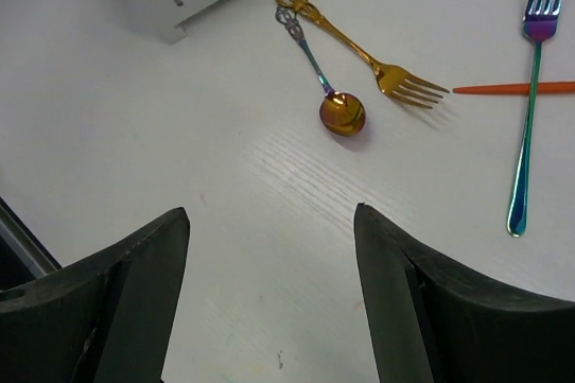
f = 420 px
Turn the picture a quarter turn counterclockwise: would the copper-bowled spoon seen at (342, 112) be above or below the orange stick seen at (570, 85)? below
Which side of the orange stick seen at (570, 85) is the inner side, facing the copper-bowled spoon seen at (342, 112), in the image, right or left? left
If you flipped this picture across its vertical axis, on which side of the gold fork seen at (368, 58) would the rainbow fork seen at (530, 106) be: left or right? left
